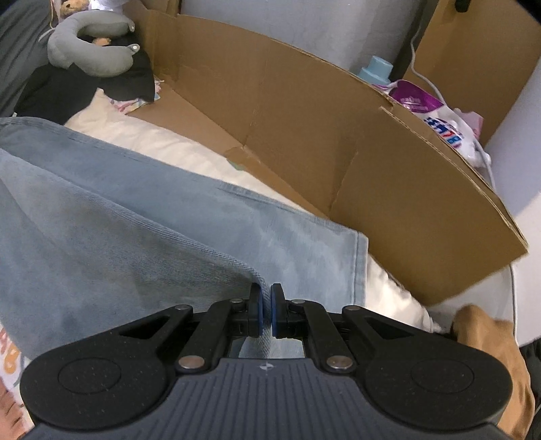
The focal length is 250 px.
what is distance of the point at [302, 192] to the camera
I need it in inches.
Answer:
The camera is 16.1 inches from the point at [302, 192].
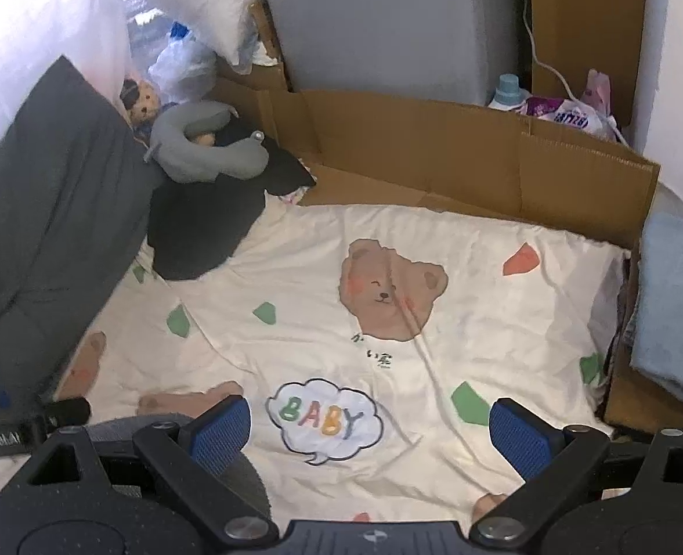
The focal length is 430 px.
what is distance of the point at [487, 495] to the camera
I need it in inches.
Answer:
The camera is 19.2 inches from the point at [487, 495].
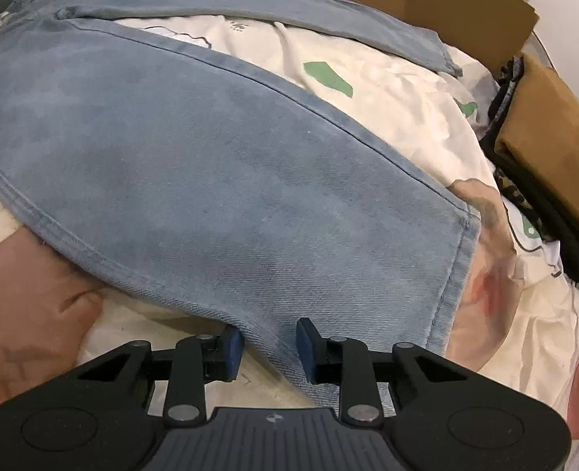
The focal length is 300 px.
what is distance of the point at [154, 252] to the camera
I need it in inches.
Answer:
The camera is 6.8 inches from the point at [154, 252].
